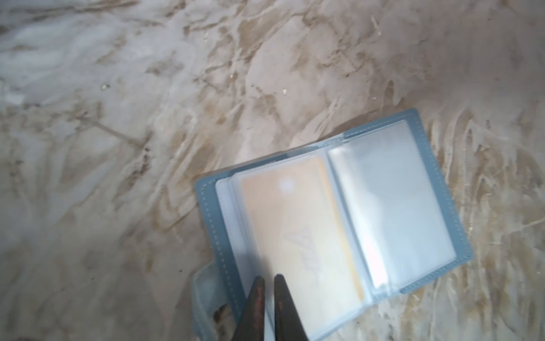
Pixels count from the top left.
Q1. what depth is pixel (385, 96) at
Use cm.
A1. approximately 15.4 cm

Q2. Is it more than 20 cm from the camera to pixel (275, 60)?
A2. no

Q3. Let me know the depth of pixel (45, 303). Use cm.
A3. approximately 8.2 cm

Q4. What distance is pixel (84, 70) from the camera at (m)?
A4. approximately 0.098 m

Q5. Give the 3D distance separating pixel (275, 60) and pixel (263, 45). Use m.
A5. approximately 0.012 m

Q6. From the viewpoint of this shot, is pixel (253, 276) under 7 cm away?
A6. no

